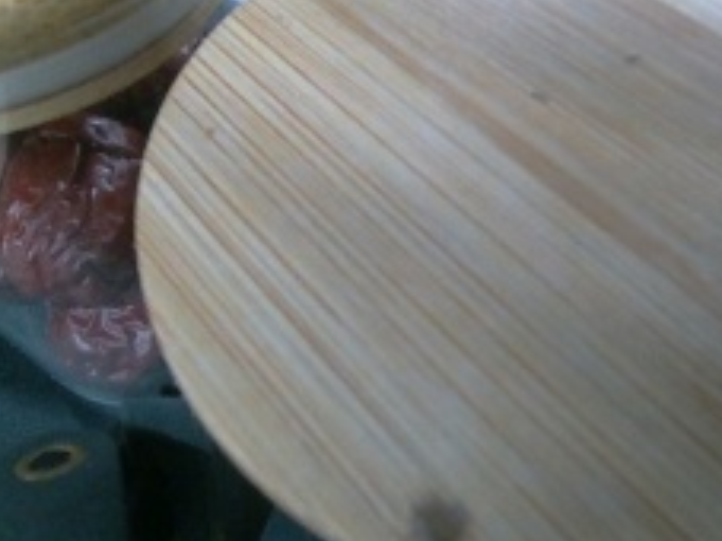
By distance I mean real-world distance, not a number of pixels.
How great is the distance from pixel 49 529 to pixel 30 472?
1.0 centimetres

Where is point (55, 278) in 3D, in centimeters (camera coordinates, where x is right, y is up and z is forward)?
(-4.2, -0.1, 10.3)

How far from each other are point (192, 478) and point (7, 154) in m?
0.047

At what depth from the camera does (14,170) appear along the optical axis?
9.8 cm

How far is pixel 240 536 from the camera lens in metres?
0.085

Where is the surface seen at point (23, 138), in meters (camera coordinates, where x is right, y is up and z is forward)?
(-0.043, 0.017, 0.097)

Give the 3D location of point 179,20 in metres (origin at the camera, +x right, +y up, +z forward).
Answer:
(-0.020, 0.028, 0.082)

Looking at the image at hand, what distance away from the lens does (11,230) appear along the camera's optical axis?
10.1cm

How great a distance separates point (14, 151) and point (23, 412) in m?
0.068

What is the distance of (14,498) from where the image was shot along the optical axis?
0.237 ft

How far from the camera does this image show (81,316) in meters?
0.114

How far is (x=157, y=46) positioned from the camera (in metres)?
0.082

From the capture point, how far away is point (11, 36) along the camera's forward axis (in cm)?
6.9

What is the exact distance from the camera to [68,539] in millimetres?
66

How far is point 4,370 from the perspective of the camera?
0.150 metres
